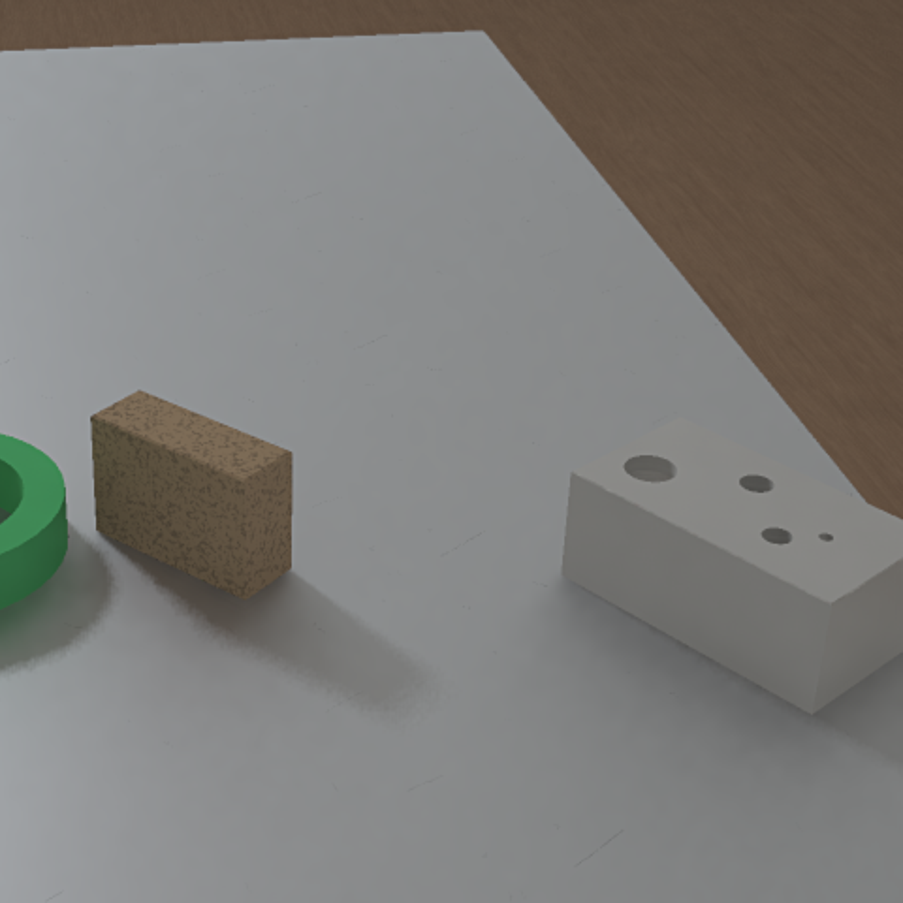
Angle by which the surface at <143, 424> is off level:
1°
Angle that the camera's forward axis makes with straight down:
60°
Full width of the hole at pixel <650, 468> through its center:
2.0 centimeters
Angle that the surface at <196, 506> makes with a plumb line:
0°
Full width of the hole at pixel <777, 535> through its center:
1.1 centimeters
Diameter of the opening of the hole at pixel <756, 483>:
1.3 centimeters
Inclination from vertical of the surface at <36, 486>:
90°
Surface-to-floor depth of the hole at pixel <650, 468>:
0.7 centimeters
